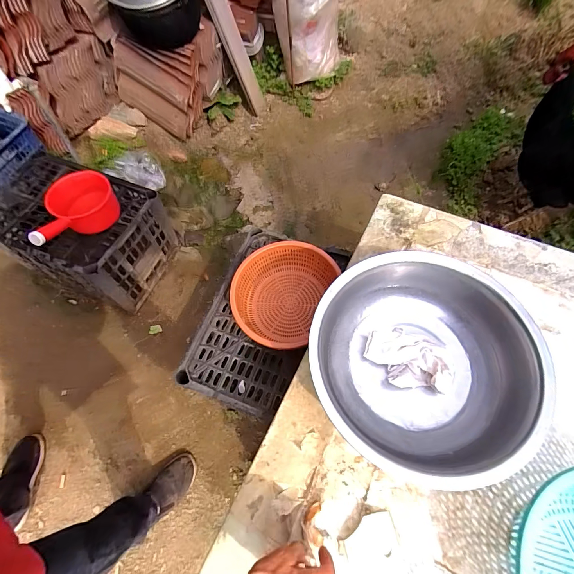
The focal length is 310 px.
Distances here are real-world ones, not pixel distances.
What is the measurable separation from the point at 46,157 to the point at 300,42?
3.722 ft

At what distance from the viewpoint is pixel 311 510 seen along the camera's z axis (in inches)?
18.26

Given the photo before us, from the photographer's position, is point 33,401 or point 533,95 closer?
point 33,401

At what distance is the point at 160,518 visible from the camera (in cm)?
87.5

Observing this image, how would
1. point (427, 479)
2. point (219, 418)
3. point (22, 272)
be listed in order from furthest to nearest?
point (22, 272) > point (219, 418) > point (427, 479)

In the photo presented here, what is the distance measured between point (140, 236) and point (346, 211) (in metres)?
0.829

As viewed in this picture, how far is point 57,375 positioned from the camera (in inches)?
41.75

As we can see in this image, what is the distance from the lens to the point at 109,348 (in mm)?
1093

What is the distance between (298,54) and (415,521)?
67.65 inches

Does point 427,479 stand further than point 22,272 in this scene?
No

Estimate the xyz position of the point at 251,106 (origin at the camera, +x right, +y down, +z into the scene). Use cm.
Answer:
(-19.2, -97.5, 169.2)

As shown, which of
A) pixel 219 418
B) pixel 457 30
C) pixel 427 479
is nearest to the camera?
pixel 427 479

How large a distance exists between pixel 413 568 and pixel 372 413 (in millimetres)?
203

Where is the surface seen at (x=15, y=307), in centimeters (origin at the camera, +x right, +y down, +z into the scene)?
(-101.4, 7.7, 117.0)

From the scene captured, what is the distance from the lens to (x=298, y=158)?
1.540 meters

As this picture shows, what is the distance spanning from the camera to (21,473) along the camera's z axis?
2.914 feet

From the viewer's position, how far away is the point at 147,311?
1158mm

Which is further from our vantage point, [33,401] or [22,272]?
[22,272]

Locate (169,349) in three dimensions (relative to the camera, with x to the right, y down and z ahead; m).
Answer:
(-0.405, 0.217, 1.083)

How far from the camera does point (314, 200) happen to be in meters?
1.410

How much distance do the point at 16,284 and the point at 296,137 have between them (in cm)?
136.2

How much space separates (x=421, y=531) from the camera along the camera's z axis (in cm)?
45.3

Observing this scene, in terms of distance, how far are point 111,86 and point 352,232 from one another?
52.92 inches
